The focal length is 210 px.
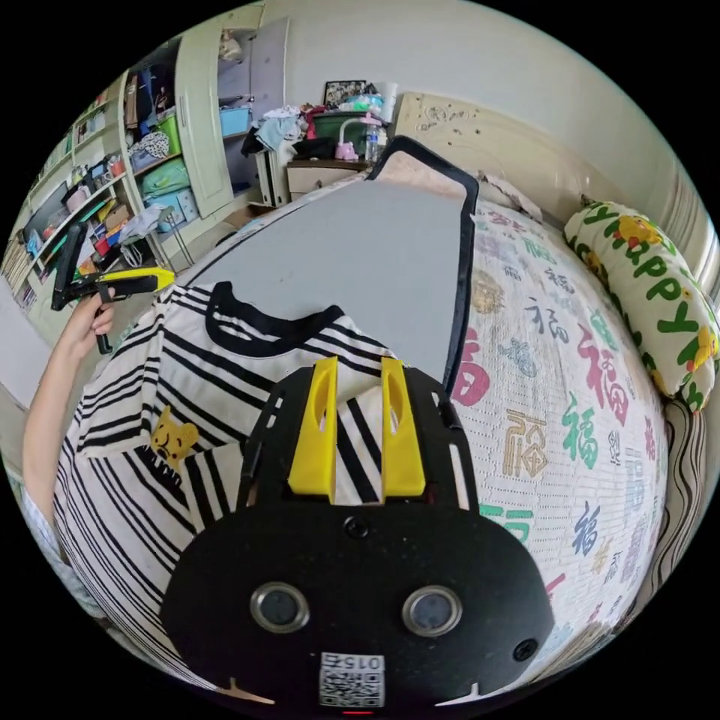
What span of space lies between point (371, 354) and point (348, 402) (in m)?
0.07

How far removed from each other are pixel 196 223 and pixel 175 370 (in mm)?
2101

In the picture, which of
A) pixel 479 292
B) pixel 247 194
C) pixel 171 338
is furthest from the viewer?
pixel 247 194

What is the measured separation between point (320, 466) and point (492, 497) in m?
0.23

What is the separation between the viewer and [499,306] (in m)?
0.34

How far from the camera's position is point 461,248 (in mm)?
437

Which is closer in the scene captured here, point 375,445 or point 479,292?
point 375,445

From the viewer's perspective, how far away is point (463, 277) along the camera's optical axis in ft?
1.21

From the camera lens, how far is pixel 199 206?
4.027 ft

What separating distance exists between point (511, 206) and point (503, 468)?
4.390 ft

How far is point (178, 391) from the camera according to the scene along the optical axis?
0.21m

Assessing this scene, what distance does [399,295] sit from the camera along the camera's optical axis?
318 millimetres

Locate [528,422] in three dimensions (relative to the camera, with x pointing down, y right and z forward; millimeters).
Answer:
(77, 225, 224)

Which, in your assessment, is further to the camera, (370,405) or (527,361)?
(527,361)

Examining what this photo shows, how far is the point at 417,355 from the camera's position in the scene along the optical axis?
26.1cm

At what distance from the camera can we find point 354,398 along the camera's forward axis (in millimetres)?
195

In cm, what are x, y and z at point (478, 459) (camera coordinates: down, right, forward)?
(10.6, 13.4, 20.3)

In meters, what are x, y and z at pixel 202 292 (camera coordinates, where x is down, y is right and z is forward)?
(-0.131, -0.286, 0.307)

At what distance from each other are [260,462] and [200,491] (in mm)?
172

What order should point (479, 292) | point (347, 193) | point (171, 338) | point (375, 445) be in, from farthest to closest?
point (347, 193) → point (479, 292) → point (171, 338) → point (375, 445)

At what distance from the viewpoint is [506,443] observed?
0.21 meters

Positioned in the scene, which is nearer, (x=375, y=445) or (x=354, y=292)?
(x=375, y=445)

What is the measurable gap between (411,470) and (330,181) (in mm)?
1552
